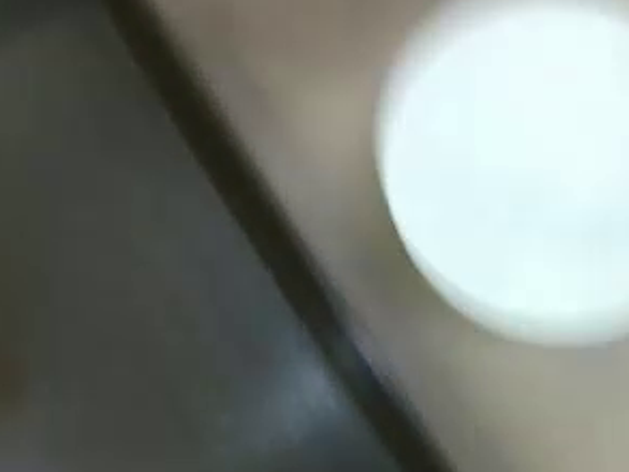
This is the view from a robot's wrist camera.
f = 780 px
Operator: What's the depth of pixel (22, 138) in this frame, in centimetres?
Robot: 29.0 cm
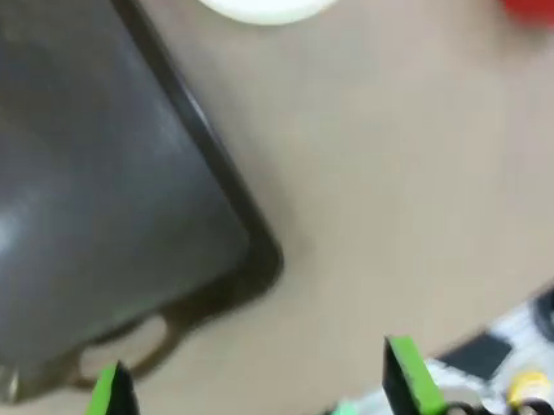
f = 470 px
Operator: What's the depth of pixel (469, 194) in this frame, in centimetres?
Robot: 34.4 cm
